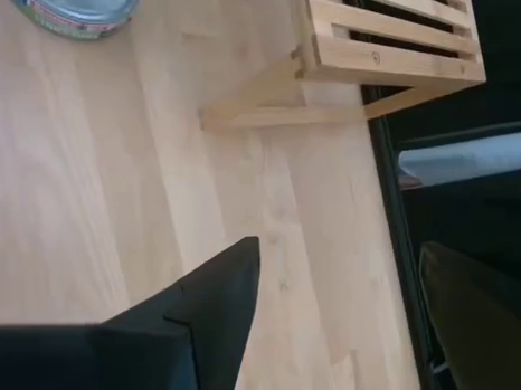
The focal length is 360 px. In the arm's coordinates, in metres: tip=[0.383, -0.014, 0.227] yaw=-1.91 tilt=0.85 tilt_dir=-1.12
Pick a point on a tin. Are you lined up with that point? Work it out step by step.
Tin: at (83, 13)
Where the gripper would land if lowered straight down: (139, 260)
Error right in the image ~ -0.065 m
Error up in the image ~ 0.173 m
Image right, in the arm's axes = (cos(yaw), sin(yaw)) = (cos(-1.91), sin(-1.91)) = (-0.333, -0.943)
Image up, in the arm's axes = (-sin(yaw), cos(yaw)) = (0.943, -0.333)
Move = error right * image right + error up * image up = -0.065 * (-0.333, -0.943) + 0.173 * (0.943, -0.333) = (0.185, 0.004) m
Target = tip + move = (0.383, -0.014) + (0.185, 0.004) = (0.568, -0.010) m
Length of the move = sqrt(0.185**2 + 0.004**2) = 0.185 m
Lined up (within 0.02 m)? 0.185 >= 0.02, so no
